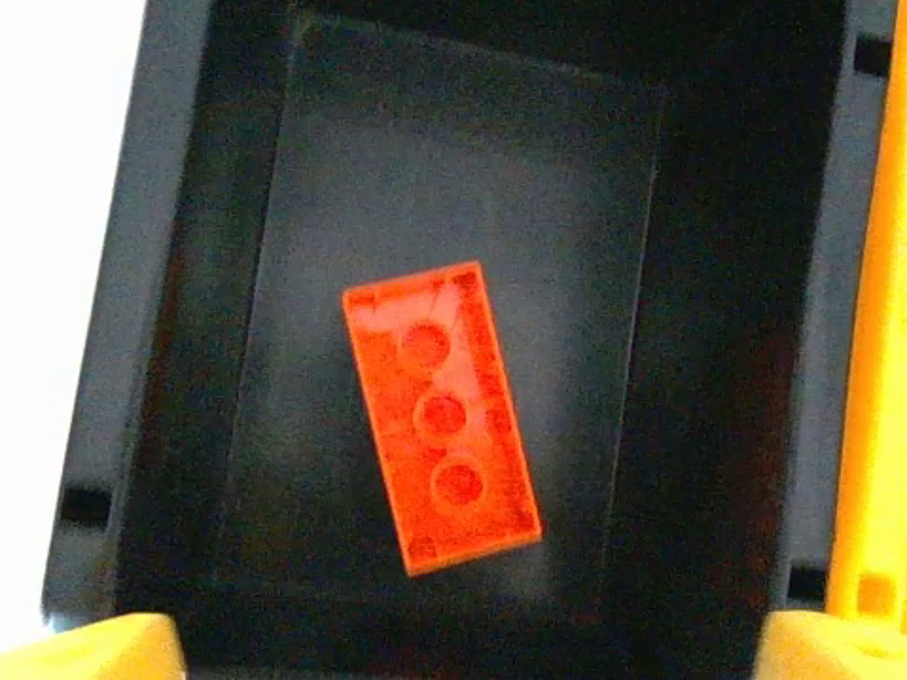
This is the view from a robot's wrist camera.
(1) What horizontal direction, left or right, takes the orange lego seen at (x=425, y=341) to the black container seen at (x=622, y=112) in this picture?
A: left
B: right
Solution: B: right
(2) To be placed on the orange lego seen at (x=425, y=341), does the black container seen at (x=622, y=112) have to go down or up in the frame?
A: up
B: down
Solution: B: down
